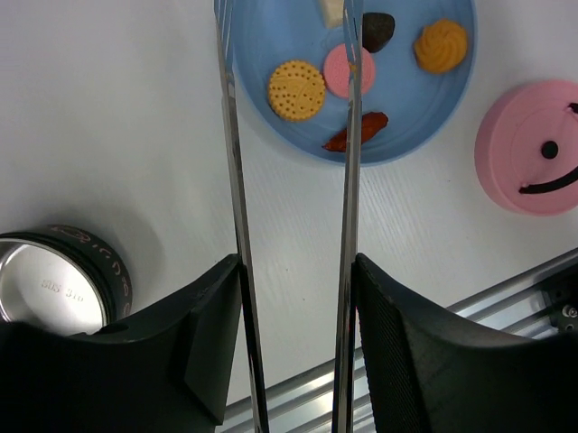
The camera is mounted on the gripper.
1. teleop check: sideways distance from claw to the pink disc seen at (336, 70)? (Unit: cm) A rough figure will do.
Around 3 centimeters to the right.
2. how far in front of the tool tip is the red-brown strip seen at (372, 124), along the approach
(Unit: cm) A rough figure will do.
About 16 centimeters.
3. Find which of the orange biscuit seen at (296, 88) and the lunch box seen at (45, 289) is closer to the robot's fingertips.
The orange biscuit is the closer one.
4. In the direction the fingers point, how far is the pink disc seen at (336, 70) ahead of the jaws? (Unit: cm) A rough figure will do.
The pink disc seen at (336, 70): 20 centimeters.
5. The red-brown strip seen at (372, 124) on the left side of the tool? Yes or no?
No.
